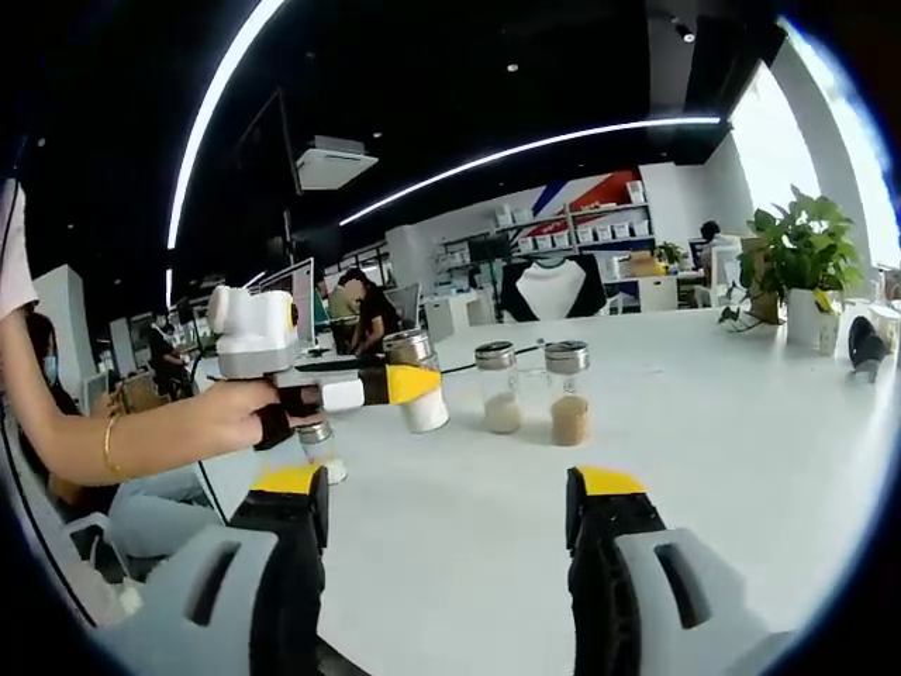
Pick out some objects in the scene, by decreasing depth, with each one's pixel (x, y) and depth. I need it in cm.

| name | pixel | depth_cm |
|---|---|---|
| white storage bin | [503, 214] | 494.5 |
| white storage bin | [561, 240] | 453.9 |
| white storage bin | [584, 234] | 424.6 |
| white storage bin | [604, 233] | 403.1 |
| white storage bin | [621, 231] | 384.7 |
| white storage bin | [635, 189] | 354.6 |
| white air conditioner | [330, 164] | 257.5 |
| cardboard box | [642, 264] | 230.8 |
| green potted plant | [669, 252] | 228.6 |
| computer monitor | [297, 279] | 75.7 |

